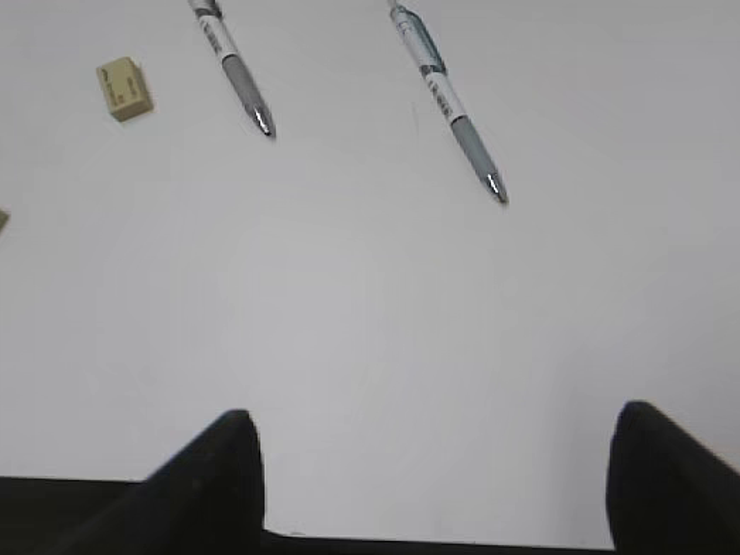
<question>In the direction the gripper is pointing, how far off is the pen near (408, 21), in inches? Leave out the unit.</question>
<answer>13.6</answer>
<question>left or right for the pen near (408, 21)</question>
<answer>left</answer>
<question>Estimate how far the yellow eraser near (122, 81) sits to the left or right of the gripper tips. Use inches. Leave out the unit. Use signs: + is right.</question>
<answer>-6.9</answer>
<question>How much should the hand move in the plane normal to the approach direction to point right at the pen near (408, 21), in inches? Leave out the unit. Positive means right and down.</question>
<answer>[-0.4, -2.3]</answer>
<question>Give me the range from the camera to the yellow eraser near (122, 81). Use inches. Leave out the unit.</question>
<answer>16.0</answer>
